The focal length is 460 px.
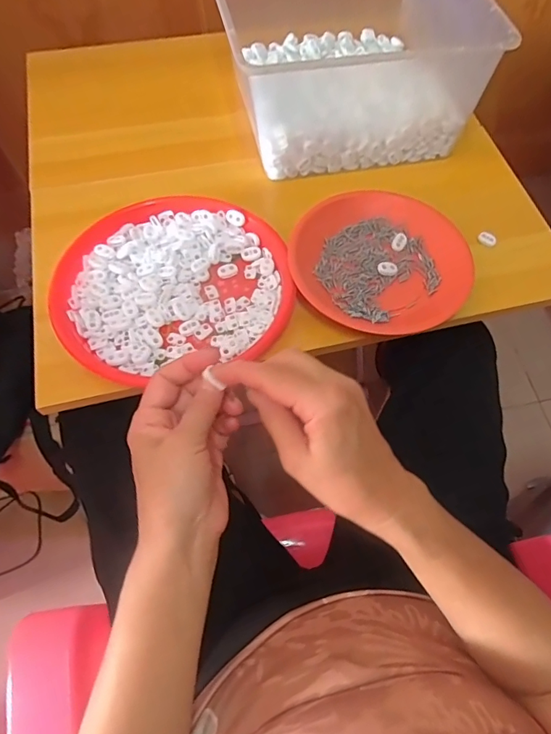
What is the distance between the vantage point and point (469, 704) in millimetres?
267

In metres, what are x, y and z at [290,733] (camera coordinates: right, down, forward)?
(0.009, 0.226, 0.265)

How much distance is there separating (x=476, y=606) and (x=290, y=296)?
0.324 meters

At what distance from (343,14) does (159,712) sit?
0.841 meters

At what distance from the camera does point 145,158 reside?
2.061 ft

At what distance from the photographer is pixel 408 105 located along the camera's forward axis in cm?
57.2

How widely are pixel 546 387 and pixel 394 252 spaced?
2.144 feet

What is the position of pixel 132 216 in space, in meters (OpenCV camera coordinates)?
(-0.157, -0.166, 0.546)

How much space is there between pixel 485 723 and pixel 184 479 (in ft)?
0.788

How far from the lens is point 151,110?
0.673 meters

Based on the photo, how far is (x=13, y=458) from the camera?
71.1 centimetres

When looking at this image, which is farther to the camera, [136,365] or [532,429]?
[532,429]

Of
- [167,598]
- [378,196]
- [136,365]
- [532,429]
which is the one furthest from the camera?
[532,429]

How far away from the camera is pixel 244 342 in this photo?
47.0cm

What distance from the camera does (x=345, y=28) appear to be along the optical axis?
0.706 meters

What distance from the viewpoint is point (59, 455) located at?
2.430ft

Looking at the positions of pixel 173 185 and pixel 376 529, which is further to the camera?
pixel 173 185

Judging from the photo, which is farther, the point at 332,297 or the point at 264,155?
the point at 264,155

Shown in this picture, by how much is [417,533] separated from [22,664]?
307mm

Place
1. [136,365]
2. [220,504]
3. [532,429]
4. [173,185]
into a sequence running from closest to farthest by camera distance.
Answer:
[220,504] → [136,365] → [173,185] → [532,429]

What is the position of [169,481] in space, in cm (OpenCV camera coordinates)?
(-6.4, 7.1, 28.5)

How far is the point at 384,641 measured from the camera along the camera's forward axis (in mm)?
322

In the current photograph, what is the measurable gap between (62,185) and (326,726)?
61.1 centimetres
